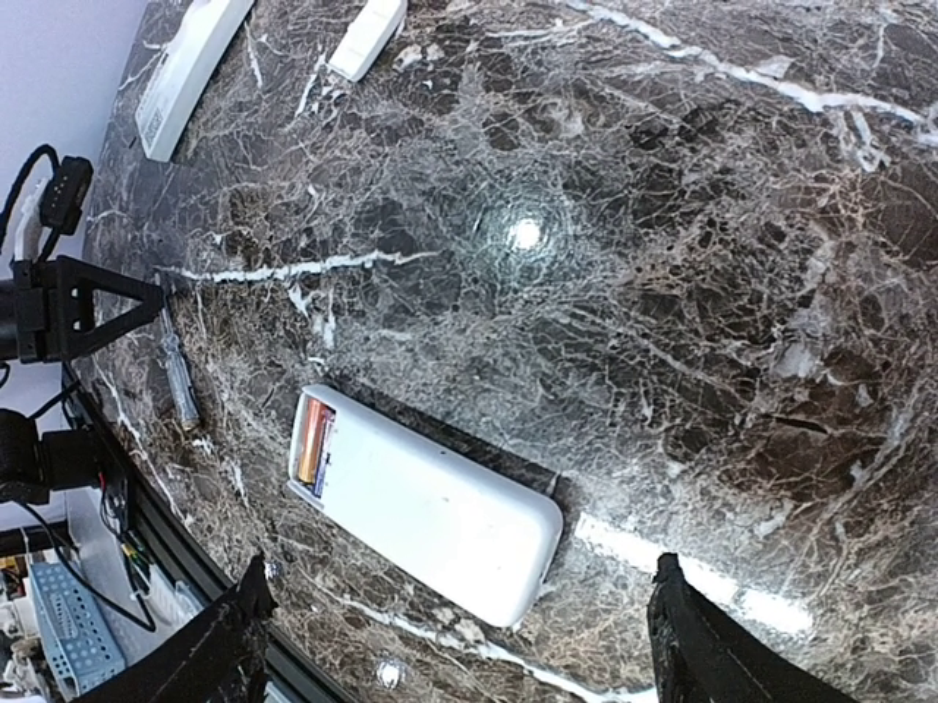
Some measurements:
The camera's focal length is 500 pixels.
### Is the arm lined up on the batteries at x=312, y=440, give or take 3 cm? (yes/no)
no

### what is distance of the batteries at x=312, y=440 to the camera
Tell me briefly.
Measured from the camera, the batteries at x=312, y=440 is 22.0 cm away.

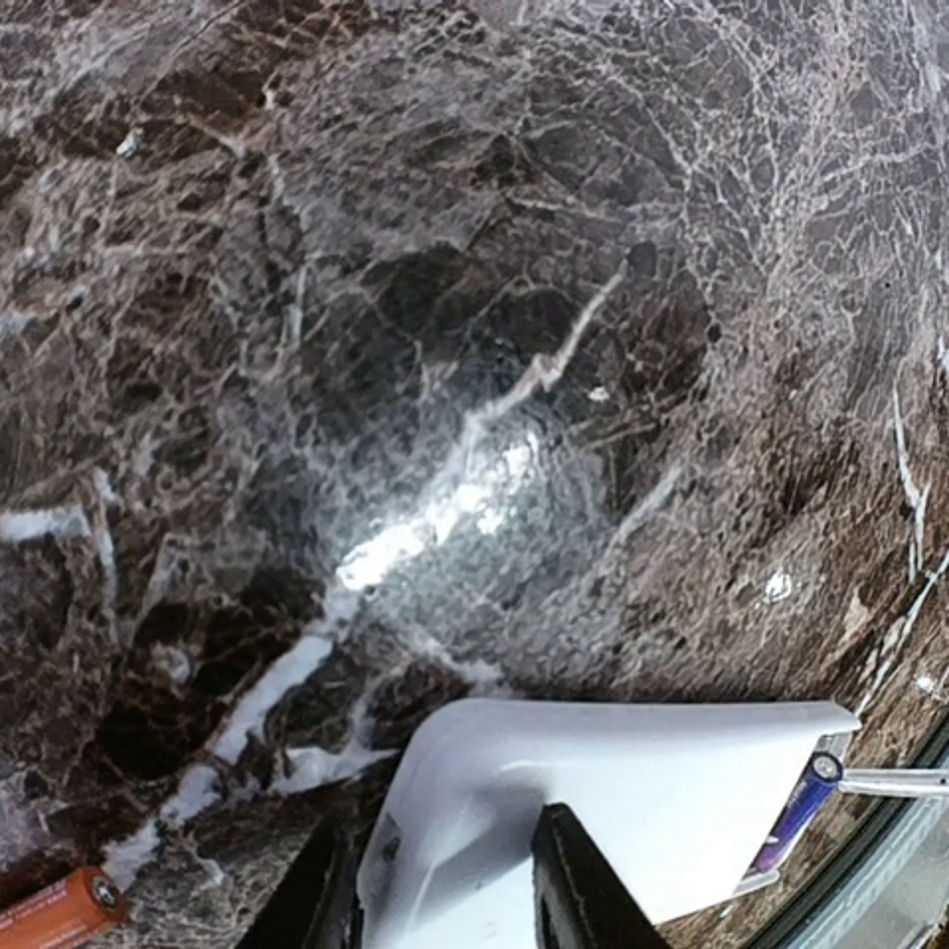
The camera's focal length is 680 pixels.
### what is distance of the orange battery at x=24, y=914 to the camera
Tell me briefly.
Measured from the camera, the orange battery at x=24, y=914 is 7.4 cm away.

